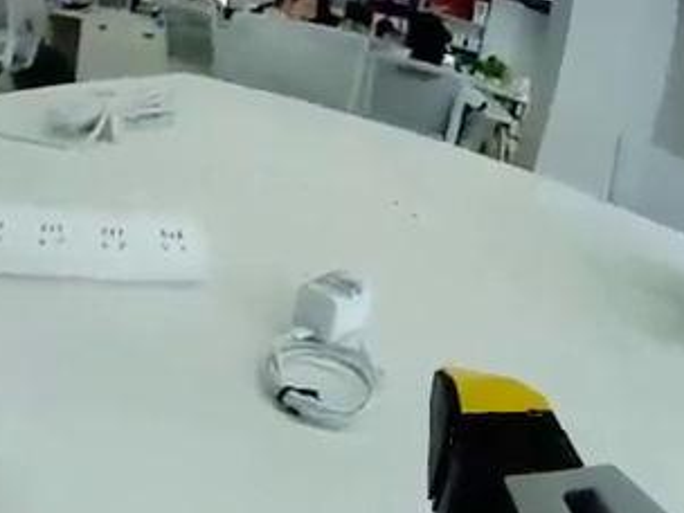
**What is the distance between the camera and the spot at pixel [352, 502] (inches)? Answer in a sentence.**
The estimated depth of the spot at pixel [352, 502] from the camera is 8.5 in.

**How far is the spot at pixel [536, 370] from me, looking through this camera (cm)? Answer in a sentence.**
The spot at pixel [536, 370] has a depth from the camera of 36.2 cm.

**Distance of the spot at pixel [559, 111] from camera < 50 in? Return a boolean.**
false

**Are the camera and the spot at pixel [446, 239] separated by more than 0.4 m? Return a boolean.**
true

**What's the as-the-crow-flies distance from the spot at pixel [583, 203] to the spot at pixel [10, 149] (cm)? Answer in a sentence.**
The spot at pixel [10, 149] lies at a distance from the spot at pixel [583, 203] of about 105.6 cm.

